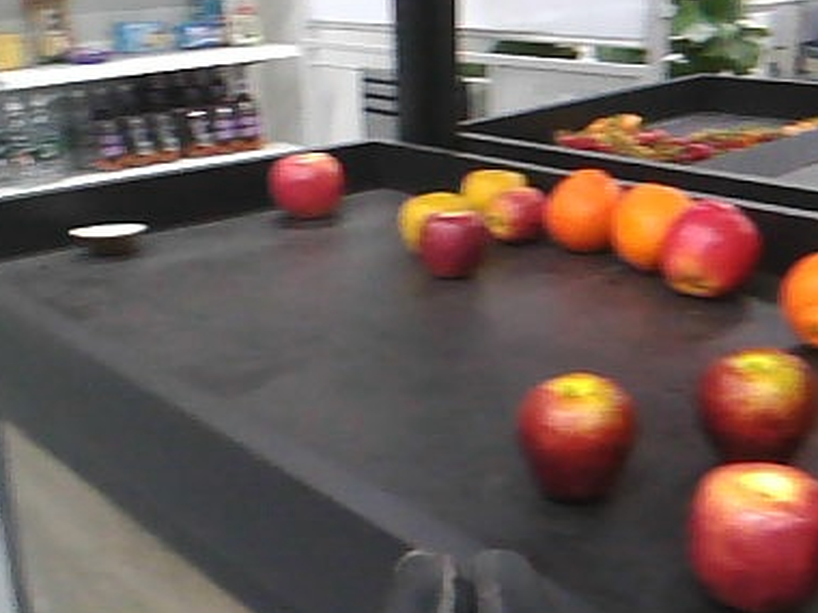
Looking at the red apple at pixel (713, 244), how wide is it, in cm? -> 9.2 cm.
